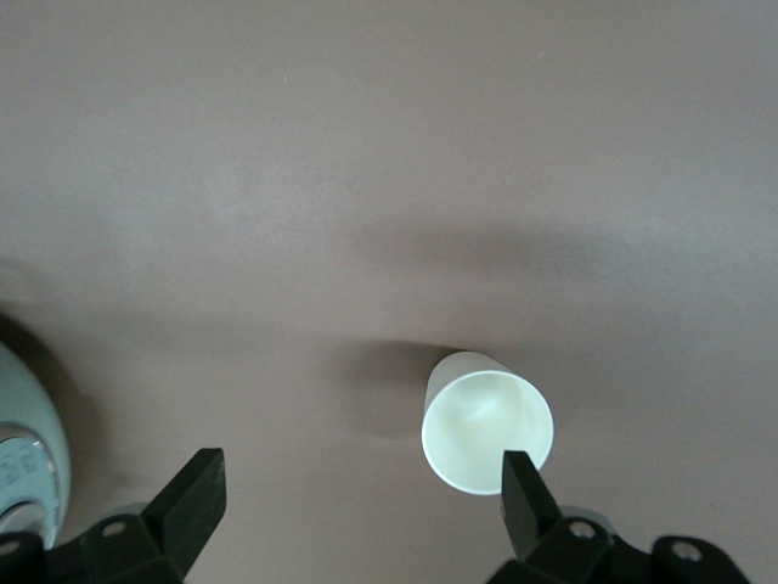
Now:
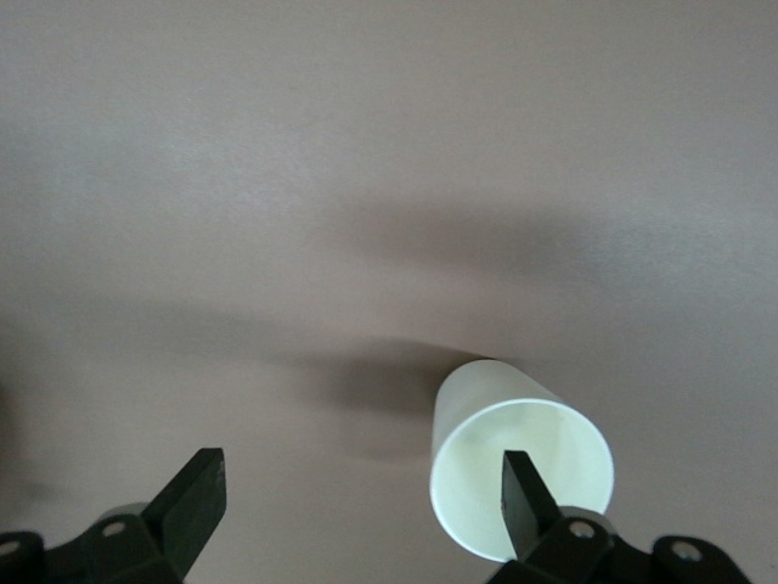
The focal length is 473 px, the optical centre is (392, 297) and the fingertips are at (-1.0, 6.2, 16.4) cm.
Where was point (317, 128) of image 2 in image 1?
[323, 186]
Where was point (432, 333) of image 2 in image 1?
[422, 332]
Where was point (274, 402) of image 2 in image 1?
[299, 394]
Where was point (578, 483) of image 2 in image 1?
[531, 441]
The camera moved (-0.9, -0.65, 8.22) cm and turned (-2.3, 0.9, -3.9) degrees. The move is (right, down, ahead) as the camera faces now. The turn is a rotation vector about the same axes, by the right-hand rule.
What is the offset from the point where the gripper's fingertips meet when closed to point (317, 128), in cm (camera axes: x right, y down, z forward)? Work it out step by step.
Same point in image 1: (323, 186)
Lens distortion: small
With the camera's turn undone = (323, 186) rotated by (2.3, -0.9, 3.9) degrees = (323, 161)
Disparity in y = 161 - 128 = 33 px
Pixels from centre = 161 - 297 = -136 px
Depth = (focal length * move down - pixels from centre * move ahead) / disparity = (473 * (-0.65) - (-136) * 8.22) / 33 = (-307.45 - (-1117.92)) / 33 = 810.47 / 33 = 24.6 cm
Right of the camera = (x - centre x) * depth / focal length = (317 - 392) * 24.6 / 473 = -3.9 cm
Down from the camera = (y - centre y) * depth / focal length = (128 - 297) * 24.6 / 473 = -8.8 cm
Offset = (right, down, depth) - fingertips = (-3.9, -8.8, 24.6) - (-1.0, 6.2, 16.4) = (-2.9, -15.0, 8.2) cm
If I closed now, would that point be between the fingertips? no
